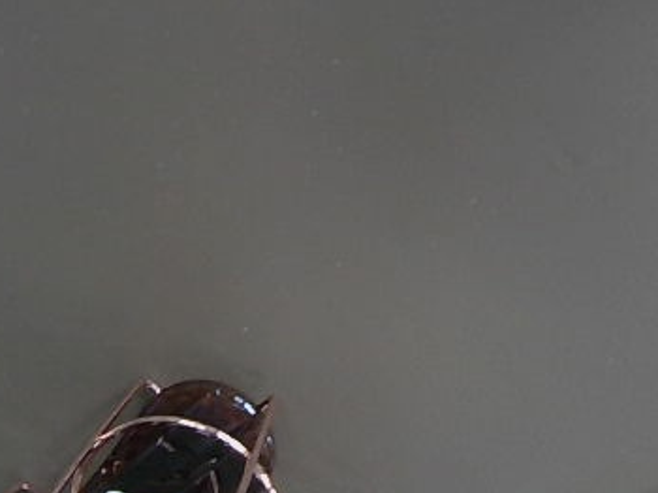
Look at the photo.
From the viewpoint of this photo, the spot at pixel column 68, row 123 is 14.4 inches away.
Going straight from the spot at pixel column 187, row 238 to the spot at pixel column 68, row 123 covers 2.8 inches.
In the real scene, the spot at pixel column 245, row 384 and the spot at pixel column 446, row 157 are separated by 5.5 inches, point to point.
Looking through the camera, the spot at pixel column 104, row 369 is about 15.9 inches away.
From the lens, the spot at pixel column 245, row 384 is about 15.8 inches away.
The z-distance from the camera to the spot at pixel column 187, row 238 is 15.0 inches.
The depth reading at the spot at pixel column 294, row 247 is 14.9 inches.
